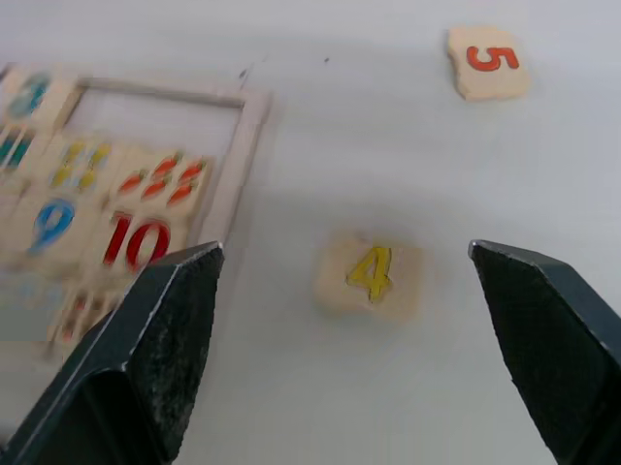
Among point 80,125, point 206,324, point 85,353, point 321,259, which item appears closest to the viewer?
point 85,353

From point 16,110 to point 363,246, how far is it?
164 millimetres

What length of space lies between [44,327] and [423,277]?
136 millimetres

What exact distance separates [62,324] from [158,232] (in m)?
0.046

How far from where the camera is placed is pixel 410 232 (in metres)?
0.144

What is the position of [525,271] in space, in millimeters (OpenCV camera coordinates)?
(44, 8, 76)

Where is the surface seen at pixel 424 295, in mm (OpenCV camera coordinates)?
(40, 23, 135)

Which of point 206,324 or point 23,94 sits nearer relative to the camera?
point 206,324

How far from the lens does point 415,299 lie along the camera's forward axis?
0.134 m

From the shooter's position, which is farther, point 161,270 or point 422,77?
point 422,77

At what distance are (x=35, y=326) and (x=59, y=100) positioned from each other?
10.0 centimetres

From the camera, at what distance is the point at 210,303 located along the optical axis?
89 mm

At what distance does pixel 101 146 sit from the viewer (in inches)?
6.22

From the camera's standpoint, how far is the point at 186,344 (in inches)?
2.83

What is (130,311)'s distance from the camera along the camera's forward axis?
2.45 inches

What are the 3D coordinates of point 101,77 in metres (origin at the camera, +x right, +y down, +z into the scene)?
(-0.097, -0.072, 0.175)

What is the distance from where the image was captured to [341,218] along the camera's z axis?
5.82 inches

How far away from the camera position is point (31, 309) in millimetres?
136

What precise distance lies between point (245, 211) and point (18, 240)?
87 mm

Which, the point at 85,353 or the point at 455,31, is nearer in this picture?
the point at 85,353

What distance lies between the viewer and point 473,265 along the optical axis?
13.7 centimetres

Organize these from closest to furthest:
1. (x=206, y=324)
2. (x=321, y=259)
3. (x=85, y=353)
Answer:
(x=85, y=353) → (x=206, y=324) → (x=321, y=259)

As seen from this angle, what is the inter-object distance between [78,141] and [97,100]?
0.023m
